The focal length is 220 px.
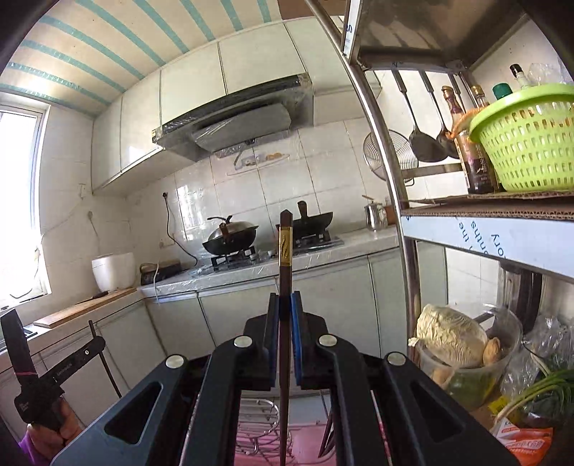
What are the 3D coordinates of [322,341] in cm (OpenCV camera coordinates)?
(1.3, 3.6, 7.5)

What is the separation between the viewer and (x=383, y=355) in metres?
0.895

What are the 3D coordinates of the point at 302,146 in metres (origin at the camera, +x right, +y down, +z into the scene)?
(0.112, -0.649, 1.375)

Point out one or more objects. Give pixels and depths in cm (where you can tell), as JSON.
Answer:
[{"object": "steel shelf rack", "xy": [387, 151], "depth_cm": 37.4}, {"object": "wire rack", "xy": [258, 423]}, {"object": "gold band", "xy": [285, 247]}, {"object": "green basket", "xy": [527, 140]}]

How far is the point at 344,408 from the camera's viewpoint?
1.80 inches

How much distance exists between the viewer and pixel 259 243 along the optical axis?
4.850 ft

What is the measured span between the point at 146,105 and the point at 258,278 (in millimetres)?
1357

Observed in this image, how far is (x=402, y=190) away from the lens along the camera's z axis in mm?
377

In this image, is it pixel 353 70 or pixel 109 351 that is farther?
pixel 109 351

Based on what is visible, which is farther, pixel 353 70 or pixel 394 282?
pixel 394 282

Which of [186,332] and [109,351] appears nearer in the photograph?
[109,351]

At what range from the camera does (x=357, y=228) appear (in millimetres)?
1379

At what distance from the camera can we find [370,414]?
0.042m

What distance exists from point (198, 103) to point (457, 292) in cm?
163.7

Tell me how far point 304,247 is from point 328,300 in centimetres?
29.6

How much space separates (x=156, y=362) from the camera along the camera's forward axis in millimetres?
945

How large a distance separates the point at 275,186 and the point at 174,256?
3.054 ft

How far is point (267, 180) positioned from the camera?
4.684 ft
